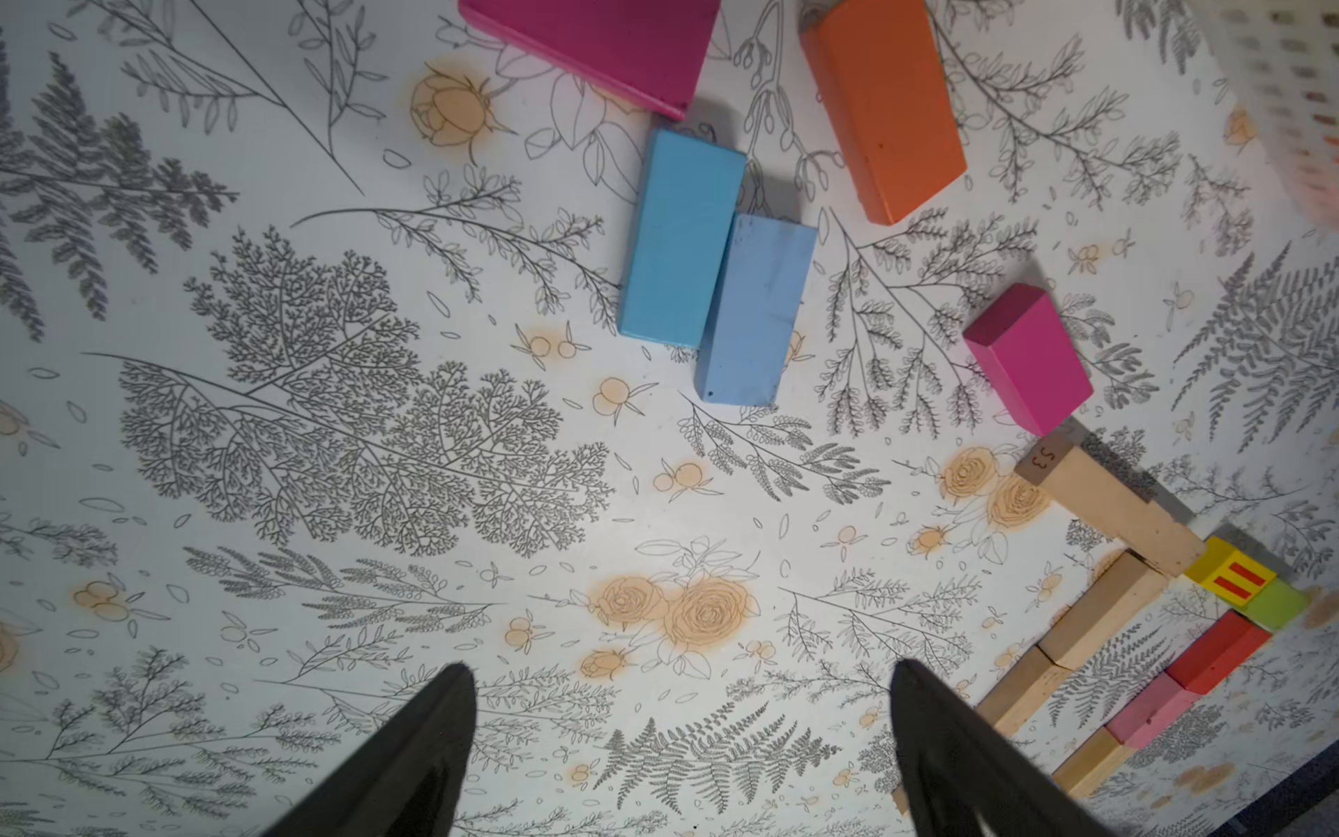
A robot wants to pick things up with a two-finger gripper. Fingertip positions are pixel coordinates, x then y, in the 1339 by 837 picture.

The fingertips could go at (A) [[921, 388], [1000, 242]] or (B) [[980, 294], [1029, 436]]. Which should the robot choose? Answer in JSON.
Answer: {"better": "B", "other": "slips"}

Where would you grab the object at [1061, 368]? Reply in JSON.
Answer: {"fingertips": [[974, 405], [1072, 315]]}

